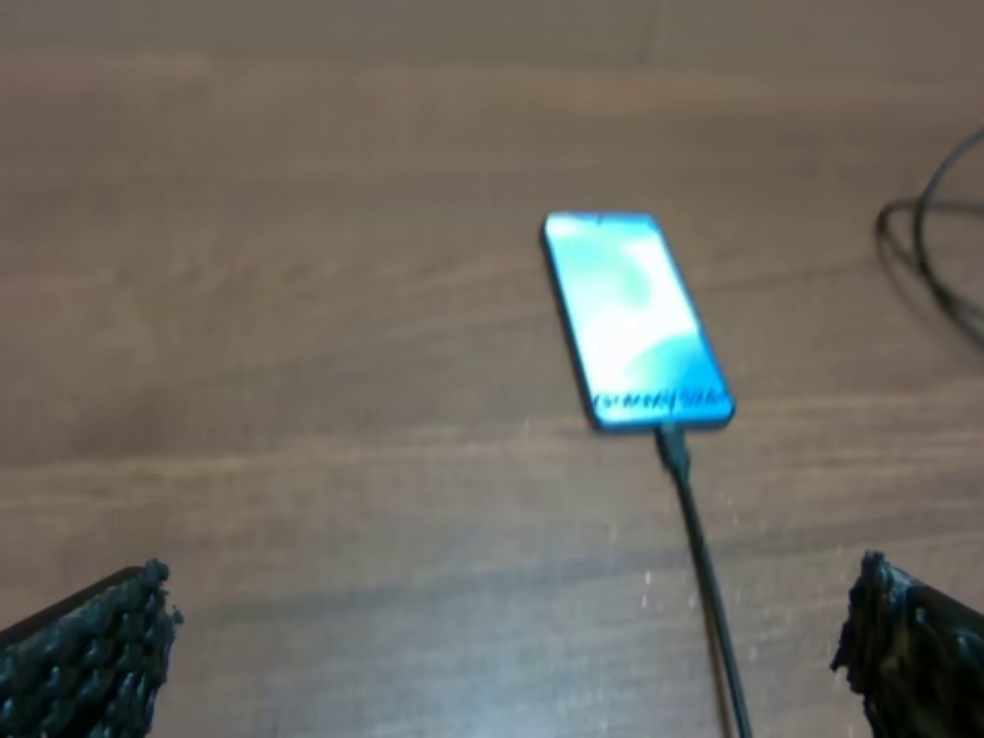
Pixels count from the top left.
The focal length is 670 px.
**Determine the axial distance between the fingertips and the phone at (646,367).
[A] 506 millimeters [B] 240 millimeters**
B

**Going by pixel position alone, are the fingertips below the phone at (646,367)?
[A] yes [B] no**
A

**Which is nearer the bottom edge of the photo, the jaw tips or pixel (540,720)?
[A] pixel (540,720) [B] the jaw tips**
A

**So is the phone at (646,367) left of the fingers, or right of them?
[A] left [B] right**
B

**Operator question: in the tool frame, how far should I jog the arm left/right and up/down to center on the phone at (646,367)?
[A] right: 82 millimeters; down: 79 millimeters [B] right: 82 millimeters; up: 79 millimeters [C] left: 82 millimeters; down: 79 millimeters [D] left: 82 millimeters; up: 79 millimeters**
A

